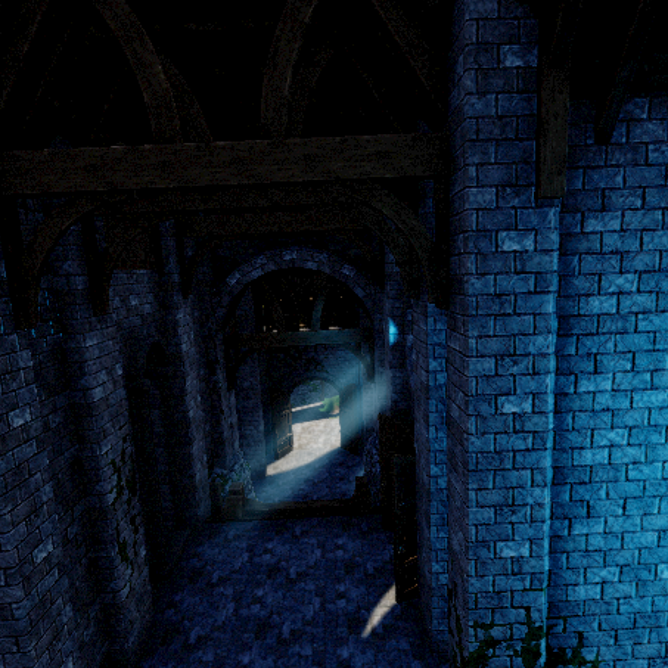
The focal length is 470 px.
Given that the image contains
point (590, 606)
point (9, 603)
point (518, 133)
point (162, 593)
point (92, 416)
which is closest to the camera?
point (518, 133)

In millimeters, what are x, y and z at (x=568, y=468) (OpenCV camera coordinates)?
(2413, 1388, 4762)

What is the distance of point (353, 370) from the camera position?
75.3ft

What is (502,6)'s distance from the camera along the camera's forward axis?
12.9ft

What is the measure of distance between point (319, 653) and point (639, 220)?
7.16 meters

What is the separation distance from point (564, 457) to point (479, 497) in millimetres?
1026

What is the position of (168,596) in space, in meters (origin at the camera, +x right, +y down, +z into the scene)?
(-3.02, 4.83, 8.48)

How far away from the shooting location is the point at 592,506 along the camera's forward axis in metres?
4.82

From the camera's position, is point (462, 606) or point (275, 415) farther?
point (275, 415)

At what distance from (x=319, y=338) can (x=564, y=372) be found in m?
9.84

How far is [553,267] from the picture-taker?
422cm

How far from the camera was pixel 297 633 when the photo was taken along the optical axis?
7417mm

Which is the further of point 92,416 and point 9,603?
point 92,416

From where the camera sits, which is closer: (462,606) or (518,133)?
(518,133)

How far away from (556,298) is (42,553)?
5911mm

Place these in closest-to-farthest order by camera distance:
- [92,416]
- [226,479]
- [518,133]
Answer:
[518,133] → [92,416] → [226,479]

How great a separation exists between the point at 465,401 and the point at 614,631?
129 inches

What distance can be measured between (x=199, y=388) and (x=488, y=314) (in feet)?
31.2

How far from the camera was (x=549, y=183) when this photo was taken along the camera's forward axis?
4.02m

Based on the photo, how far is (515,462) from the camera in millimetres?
4445

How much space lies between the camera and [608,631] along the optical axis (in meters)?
5.01

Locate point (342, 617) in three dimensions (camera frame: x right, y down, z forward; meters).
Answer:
(0.16, 4.77, 7.72)

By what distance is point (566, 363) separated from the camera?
462 cm
